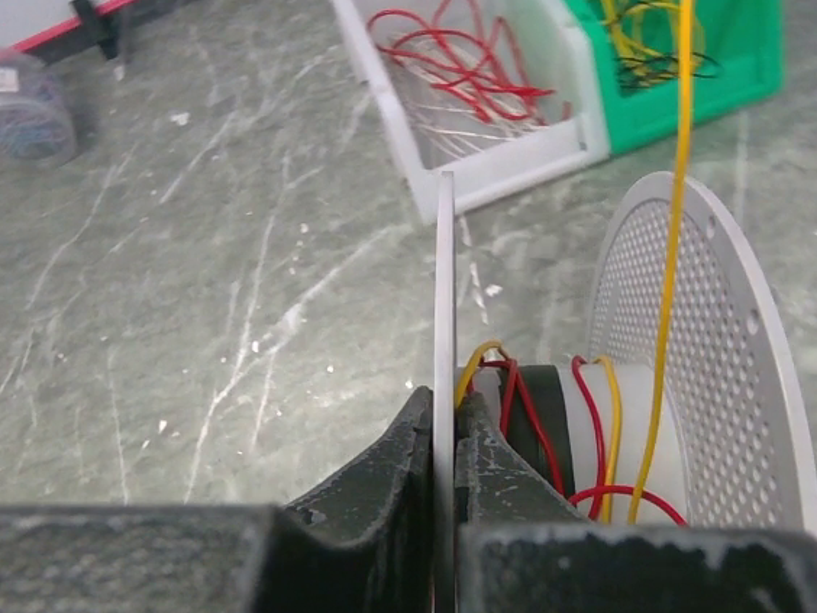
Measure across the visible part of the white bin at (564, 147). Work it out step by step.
Physical size ≈ 12.2 cm
Edge pixels: (375, 102), (582, 30)
Size in pixels = sqrt((582 - 375)^2 + (102 - 30)^2) = 219 px
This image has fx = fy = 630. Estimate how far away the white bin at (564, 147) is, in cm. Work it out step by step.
Distance = focal length * physical size / size in pixels = 630 * 12.2 / 219 = 35.1 cm
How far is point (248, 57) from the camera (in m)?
0.46
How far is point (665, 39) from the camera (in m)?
0.43
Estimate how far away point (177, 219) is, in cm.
40.7
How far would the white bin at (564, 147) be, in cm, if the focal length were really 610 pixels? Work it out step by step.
Distance = focal length * physical size / size in pixels = 610 * 12.2 / 219 = 34.0 cm
